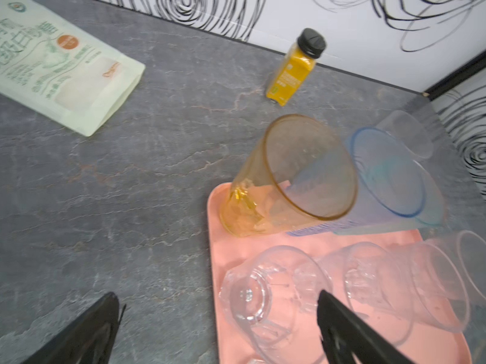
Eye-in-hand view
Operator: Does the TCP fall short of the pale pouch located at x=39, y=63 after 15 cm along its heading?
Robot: Yes.
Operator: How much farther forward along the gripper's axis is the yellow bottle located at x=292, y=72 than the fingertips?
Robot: 30.3 cm.
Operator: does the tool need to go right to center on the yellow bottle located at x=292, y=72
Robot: Yes.
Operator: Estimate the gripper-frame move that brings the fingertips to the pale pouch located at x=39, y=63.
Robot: 21.9 cm left / 10.1 cm up / 23.0 cm forward.
